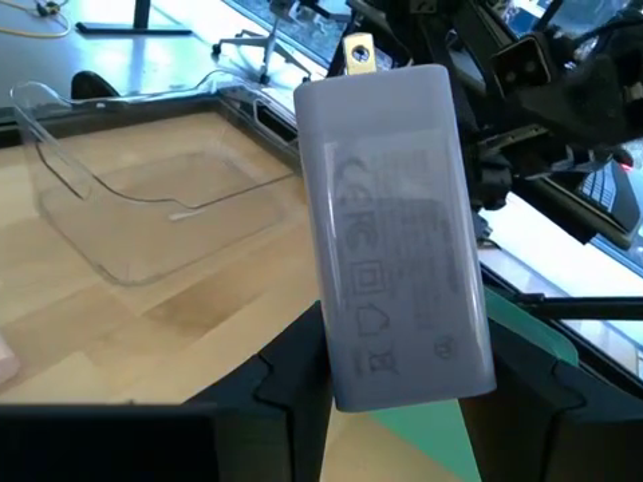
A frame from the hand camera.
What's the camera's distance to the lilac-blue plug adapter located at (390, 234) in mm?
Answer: 74 millimeters.
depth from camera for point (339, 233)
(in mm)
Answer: 75 millimeters.
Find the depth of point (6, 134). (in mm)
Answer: 449 millimeters.
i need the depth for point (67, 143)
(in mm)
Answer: 491 millimeters.
